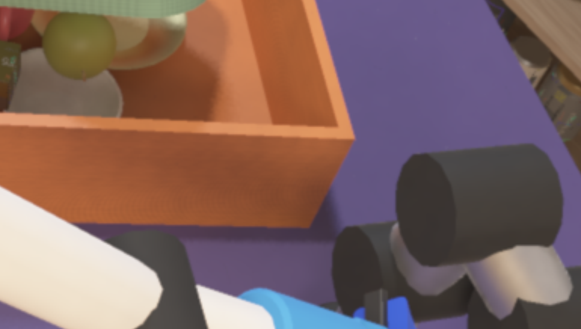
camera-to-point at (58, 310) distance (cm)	67
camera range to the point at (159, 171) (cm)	121
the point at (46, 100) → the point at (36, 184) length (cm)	14
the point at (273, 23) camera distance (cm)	138
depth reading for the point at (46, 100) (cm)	130
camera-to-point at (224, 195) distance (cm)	125
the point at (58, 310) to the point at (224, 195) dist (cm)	58
